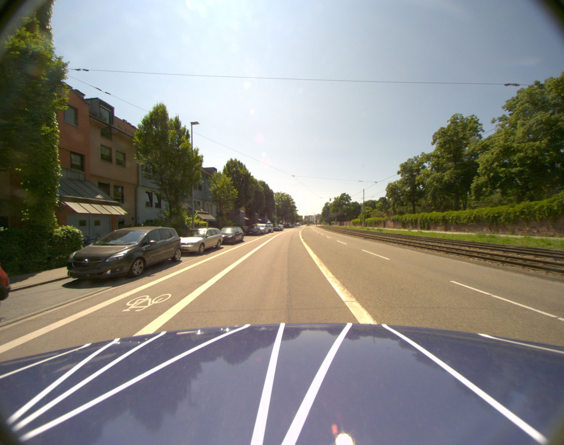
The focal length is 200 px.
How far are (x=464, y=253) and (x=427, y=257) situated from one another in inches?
159

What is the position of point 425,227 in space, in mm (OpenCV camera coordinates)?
(23057, 487, 31957)

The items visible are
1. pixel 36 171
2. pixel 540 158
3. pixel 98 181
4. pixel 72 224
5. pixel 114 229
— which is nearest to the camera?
pixel 36 171

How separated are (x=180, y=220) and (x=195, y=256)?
7.04 m

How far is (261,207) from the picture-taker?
44.6 m

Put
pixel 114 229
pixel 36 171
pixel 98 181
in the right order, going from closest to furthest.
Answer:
pixel 36 171
pixel 114 229
pixel 98 181

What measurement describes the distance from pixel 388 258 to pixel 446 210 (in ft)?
155

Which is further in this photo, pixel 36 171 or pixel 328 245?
pixel 328 245

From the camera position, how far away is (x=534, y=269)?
775 cm

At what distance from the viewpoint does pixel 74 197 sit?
10.6 metres

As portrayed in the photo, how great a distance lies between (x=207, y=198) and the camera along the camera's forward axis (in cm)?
2905

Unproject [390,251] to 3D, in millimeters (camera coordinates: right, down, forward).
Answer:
(6946, 1692, 12764)

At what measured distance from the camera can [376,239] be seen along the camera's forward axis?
2235 cm

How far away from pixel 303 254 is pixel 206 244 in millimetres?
5840

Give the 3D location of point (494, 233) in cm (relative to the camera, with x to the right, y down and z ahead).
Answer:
(2235, 88, 2091)

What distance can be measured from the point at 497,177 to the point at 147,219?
3813 cm

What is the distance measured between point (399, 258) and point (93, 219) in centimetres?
1673

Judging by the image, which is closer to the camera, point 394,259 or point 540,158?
point 394,259

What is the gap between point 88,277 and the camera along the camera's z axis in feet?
17.8

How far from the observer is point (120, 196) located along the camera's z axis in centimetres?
1605

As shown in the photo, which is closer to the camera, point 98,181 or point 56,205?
point 56,205

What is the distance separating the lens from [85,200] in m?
10.9

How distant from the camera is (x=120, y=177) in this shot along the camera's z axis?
15.5m
